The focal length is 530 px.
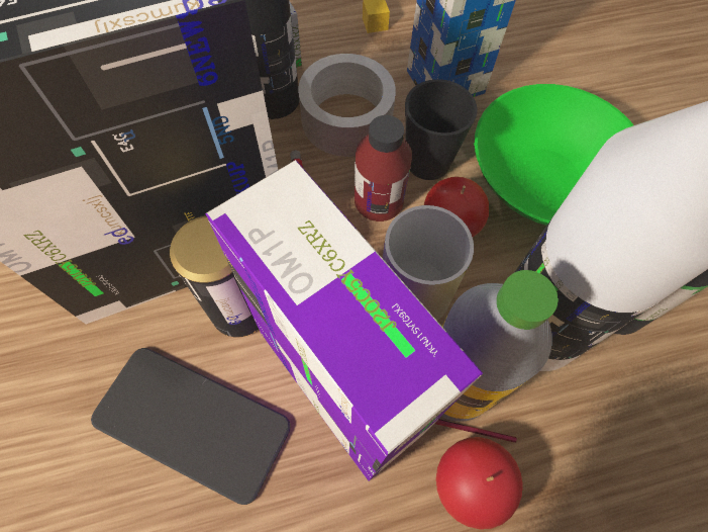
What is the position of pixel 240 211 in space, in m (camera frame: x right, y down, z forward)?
(-0.062, -0.030, 0.290)

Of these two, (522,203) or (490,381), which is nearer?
(490,381)

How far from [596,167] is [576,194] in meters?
0.03

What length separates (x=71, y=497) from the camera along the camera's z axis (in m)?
0.43

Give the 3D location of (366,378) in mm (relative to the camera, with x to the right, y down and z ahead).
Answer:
(6, 54, 252)

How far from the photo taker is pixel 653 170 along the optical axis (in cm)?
25.4

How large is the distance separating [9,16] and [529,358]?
32.9cm

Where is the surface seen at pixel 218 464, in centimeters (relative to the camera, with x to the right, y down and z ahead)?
(-10.9, 16.0, 43.1)

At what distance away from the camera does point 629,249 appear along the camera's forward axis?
27.6cm

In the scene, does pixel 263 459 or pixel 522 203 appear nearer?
pixel 263 459

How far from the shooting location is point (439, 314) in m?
0.48

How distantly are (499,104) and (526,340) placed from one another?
1.076ft

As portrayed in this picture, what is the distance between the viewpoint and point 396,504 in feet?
1.40

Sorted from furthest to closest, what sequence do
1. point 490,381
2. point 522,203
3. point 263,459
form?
point 522,203 > point 263,459 > point 490,381

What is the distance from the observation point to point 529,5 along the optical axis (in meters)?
0.68

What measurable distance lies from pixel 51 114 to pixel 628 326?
18.44 inches

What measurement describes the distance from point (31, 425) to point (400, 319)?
36.1 centimetres

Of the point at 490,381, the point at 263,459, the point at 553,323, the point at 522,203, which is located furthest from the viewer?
the point at 522,203

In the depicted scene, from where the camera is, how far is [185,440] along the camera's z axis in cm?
43.9

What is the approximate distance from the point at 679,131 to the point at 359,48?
1.536 feet

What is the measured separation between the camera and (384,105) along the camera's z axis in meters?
0.54

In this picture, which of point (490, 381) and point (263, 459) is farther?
point (263, 459)

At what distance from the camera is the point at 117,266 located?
0.43m
